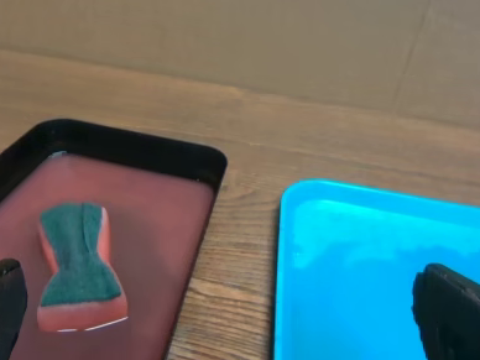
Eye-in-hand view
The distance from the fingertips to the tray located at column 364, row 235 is 29.5 cm.
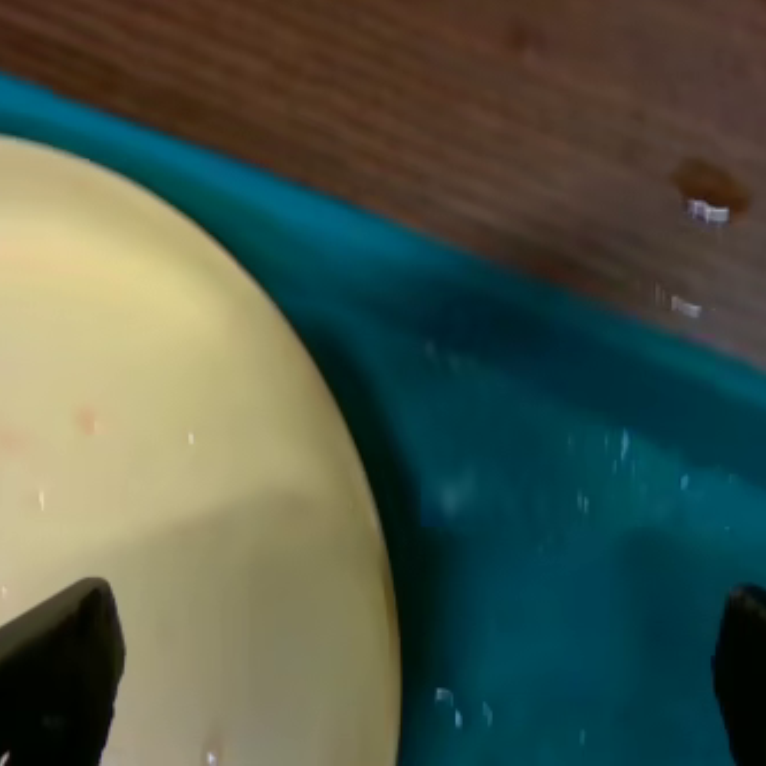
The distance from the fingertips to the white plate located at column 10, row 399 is 9.2 cm.
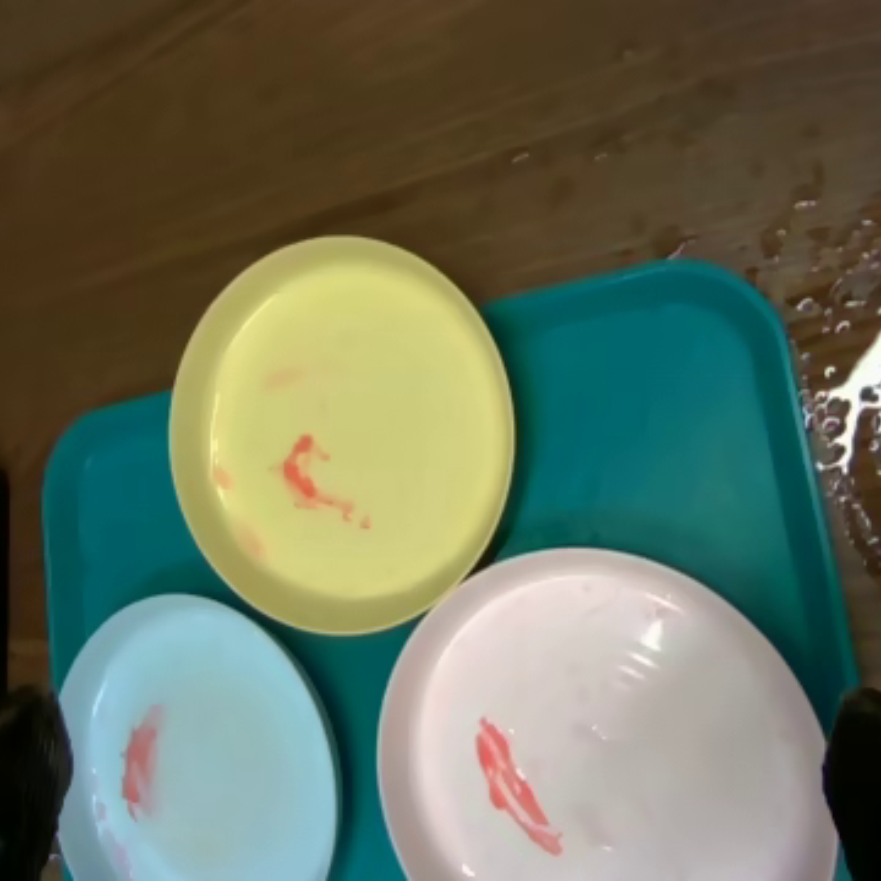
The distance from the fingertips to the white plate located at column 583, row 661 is 25.6 cm.
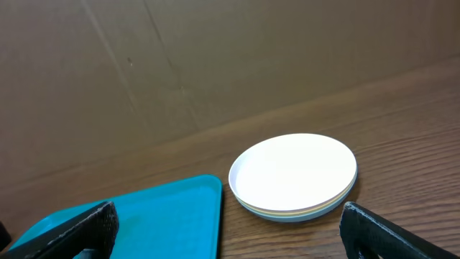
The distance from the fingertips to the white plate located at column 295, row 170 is 29.6 cm.
